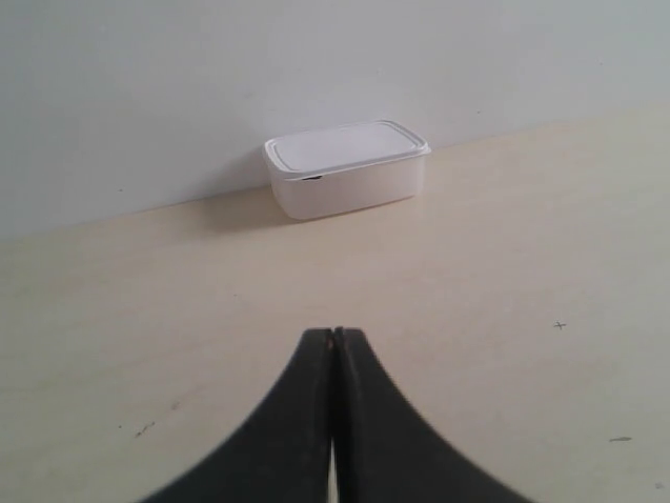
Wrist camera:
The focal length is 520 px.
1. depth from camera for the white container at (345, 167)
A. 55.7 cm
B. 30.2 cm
A
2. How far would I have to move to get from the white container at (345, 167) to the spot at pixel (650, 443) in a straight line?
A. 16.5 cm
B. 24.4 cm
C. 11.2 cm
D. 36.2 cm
D
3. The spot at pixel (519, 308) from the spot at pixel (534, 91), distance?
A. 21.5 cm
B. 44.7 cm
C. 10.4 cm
B
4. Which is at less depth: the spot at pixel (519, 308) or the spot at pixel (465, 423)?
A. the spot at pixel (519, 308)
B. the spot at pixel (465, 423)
B
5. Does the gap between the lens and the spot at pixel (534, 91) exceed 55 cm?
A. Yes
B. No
A
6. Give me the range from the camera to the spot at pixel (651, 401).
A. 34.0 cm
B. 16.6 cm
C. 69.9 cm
A
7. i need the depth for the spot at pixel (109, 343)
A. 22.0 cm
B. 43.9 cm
B
